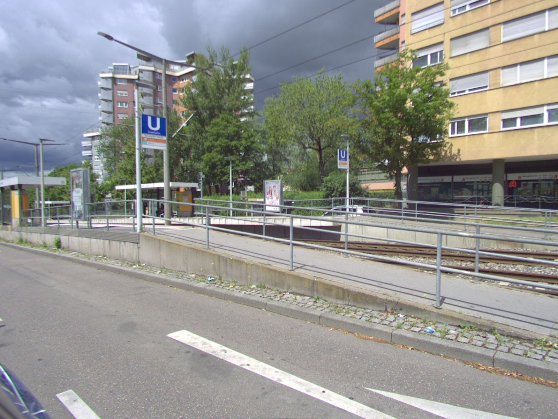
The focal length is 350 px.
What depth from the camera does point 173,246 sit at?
807 cm

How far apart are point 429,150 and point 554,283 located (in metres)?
20.6

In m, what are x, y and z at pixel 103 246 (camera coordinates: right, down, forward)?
(-5.54, 1.13, 11.09)

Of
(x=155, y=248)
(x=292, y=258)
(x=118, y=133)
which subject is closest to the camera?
(x=292, y=258)

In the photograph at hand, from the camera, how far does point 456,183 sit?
2806cm

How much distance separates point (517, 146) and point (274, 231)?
16391 mm

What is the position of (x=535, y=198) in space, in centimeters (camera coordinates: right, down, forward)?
(1813, -73, 2422)

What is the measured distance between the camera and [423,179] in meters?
29.3

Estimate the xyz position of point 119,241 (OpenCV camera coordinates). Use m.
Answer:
(-4.64, 0.91, 10.19)

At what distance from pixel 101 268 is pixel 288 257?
579 cm

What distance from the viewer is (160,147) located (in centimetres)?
995

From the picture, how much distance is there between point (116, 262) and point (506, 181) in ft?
87.5

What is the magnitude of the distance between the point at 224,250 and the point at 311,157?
139 feet

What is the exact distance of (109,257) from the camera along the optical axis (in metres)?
10.7

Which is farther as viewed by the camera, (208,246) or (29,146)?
(29,146)

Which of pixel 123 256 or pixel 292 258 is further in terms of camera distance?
pixel 123 256

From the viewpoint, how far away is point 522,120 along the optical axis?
21.8m

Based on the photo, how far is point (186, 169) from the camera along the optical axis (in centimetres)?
5098

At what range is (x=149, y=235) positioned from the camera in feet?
29.5

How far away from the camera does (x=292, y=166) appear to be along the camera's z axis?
56.7m

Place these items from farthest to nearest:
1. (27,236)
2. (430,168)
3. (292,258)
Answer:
(430,168), (27,236), (292,258)

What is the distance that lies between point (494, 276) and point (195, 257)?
21.6ft

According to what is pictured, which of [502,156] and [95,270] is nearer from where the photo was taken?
[95,270]
